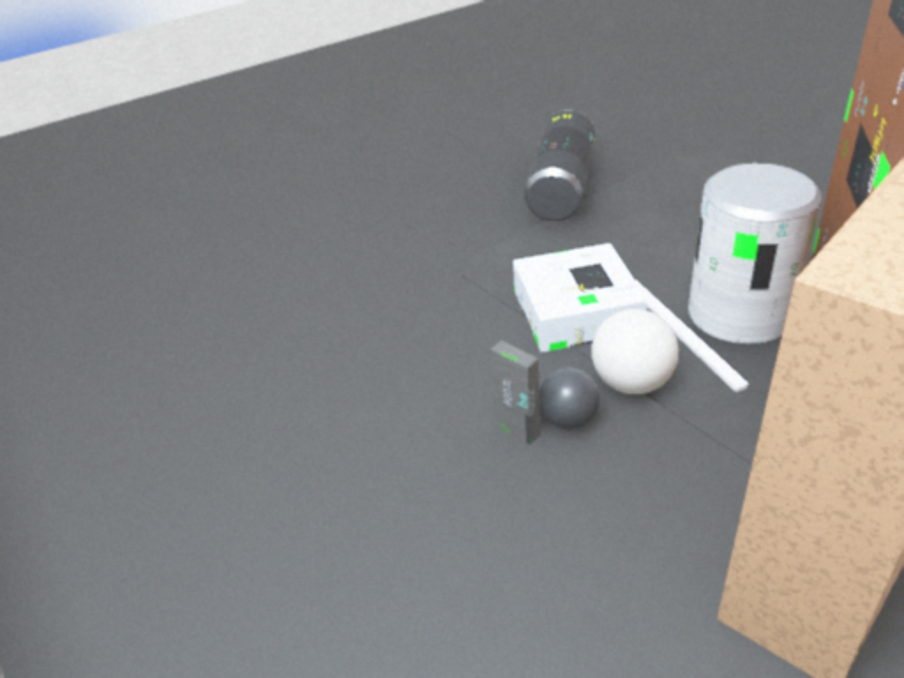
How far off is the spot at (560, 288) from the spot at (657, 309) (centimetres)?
about 7.9 cm
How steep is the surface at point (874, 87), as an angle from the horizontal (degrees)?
about 90°
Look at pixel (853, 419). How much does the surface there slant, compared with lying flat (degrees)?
about 90°
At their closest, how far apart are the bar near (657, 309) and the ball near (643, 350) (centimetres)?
about 3.3 cm
